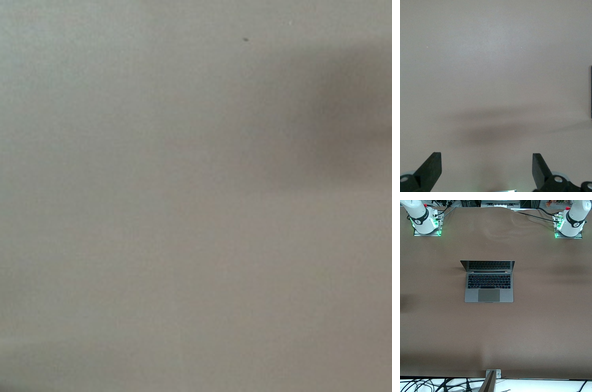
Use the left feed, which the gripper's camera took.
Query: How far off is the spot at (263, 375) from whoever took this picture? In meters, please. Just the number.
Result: 0.596
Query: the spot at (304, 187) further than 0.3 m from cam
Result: Yes.
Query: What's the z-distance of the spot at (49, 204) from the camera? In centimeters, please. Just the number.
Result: 60.0
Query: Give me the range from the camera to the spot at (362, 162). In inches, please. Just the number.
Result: 21.5
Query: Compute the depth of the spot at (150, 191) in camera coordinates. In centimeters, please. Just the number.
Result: 58.3
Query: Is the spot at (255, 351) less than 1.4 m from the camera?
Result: Yes.
